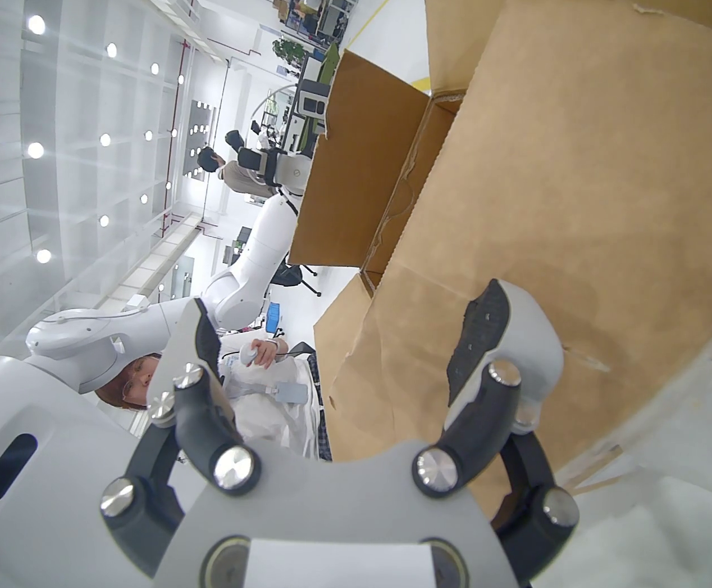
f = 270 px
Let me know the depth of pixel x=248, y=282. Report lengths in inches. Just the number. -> 22
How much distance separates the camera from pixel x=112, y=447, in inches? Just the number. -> 12
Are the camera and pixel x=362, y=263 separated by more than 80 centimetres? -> no
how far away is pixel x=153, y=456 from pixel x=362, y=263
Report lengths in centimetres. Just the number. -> 35
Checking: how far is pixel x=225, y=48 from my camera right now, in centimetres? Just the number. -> 508
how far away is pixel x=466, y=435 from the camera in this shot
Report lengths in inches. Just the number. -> 3
